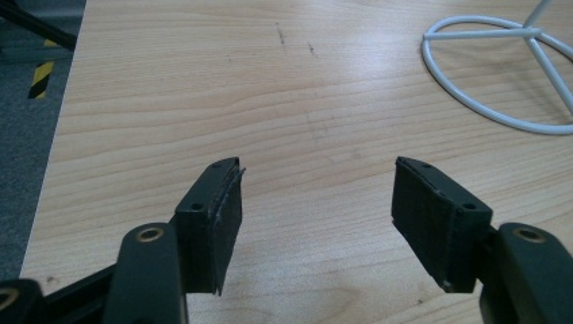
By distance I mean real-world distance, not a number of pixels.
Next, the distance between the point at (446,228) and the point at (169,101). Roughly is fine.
0.17m
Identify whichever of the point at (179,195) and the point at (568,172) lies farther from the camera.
The point at (568,172)
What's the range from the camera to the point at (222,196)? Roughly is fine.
0.08m
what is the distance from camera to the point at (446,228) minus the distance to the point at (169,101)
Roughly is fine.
-0.11m
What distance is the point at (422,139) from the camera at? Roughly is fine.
0.19m
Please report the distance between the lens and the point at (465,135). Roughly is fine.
0.19m
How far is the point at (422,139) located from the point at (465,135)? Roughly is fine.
0.03m
